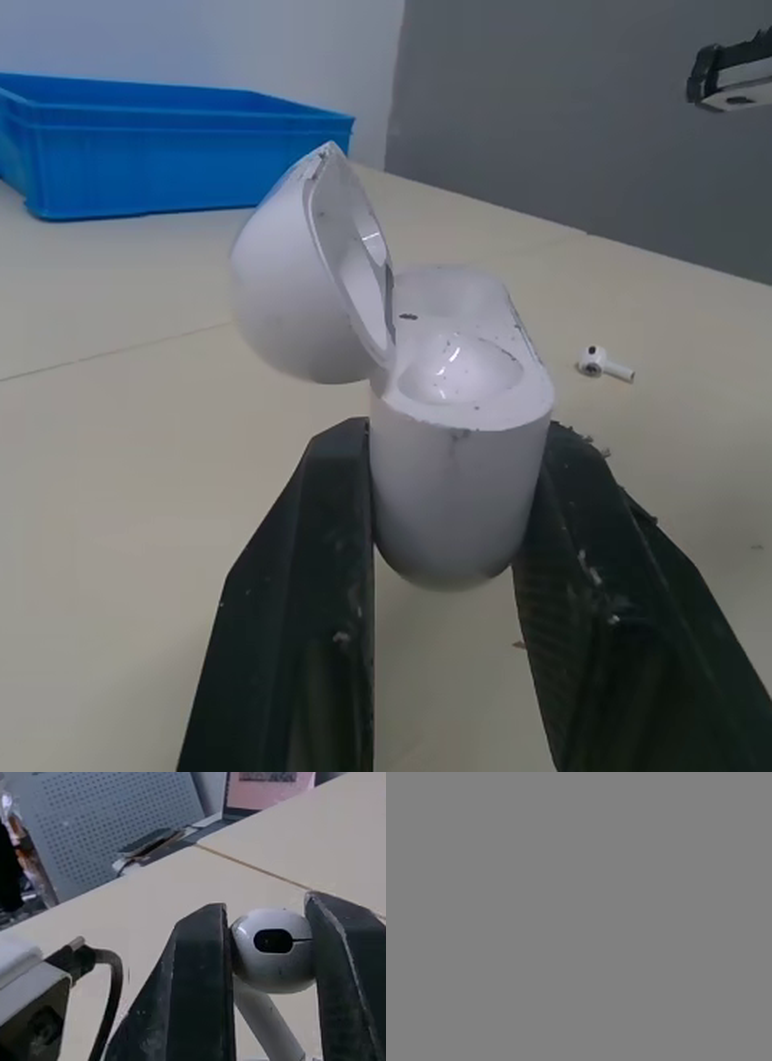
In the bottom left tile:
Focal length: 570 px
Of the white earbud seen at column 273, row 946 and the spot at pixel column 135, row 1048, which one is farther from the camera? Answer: Of the spot at pixel column 135, row 1048 and the white earbud seen at column 273, row 946, the one farther from the camera is the white earbud seen at column 273, row 946.
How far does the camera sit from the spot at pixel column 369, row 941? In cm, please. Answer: In camera coordinates, the spot at pixel column 369, row 941 has a depth of 8 cm.
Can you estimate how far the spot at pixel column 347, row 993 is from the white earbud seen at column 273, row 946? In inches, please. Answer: The straight-line distance between the white earbud seen at column 273, row 946 and the spot at pixel column 347, row 993 is 1 in.
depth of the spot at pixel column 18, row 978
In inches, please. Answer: From the viewpoint of this photo, the spot at pixel column 18, row 978 is 7 in away.
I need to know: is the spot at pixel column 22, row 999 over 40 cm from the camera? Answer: no
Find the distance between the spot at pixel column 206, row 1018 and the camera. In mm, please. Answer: Seen from the camera, the spot at pixel column 206, row 1018 lies at a depth of 67 mm.
